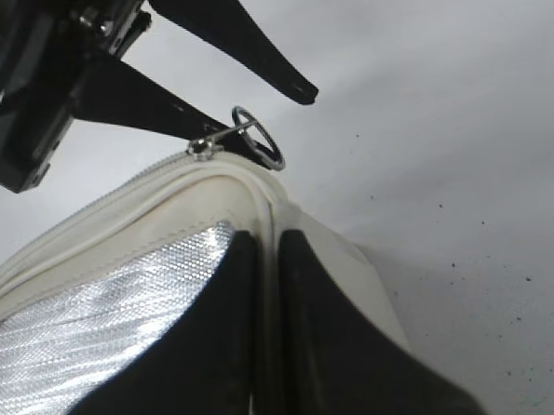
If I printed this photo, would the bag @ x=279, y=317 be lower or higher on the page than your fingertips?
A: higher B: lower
B

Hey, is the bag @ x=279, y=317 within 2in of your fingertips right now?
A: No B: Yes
B

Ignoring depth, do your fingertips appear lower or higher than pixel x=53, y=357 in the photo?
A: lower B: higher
B

